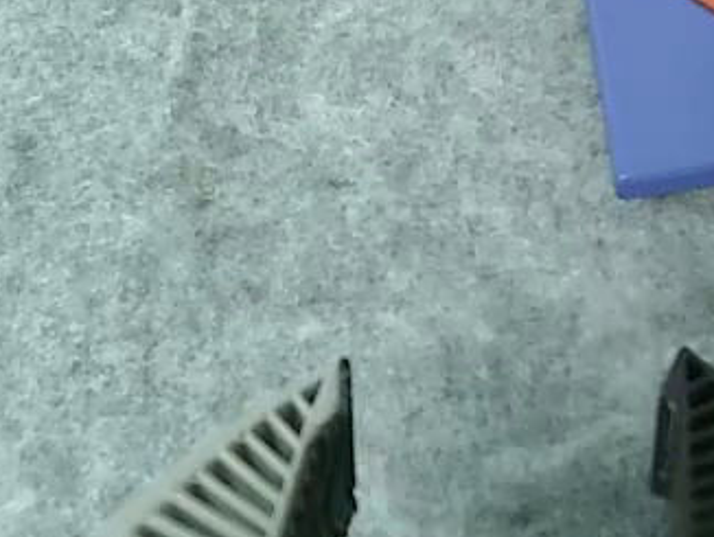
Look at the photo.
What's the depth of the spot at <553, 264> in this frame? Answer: 16.5 centimeters
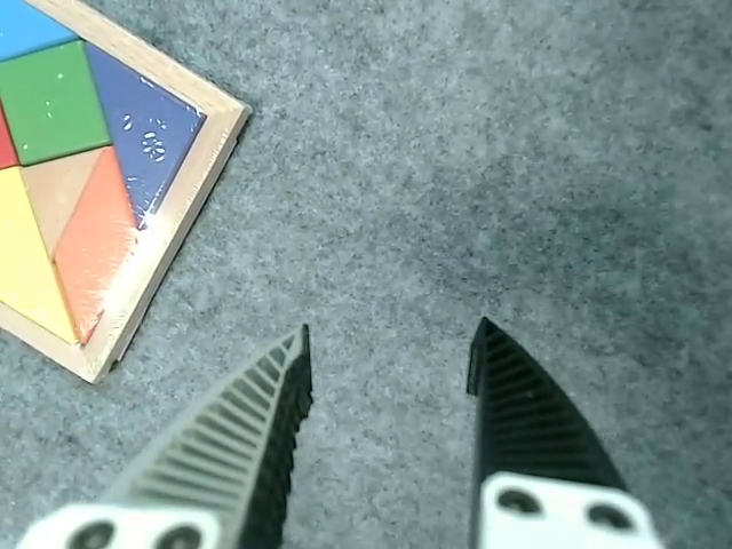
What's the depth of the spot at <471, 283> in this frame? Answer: 18.6 centimeters
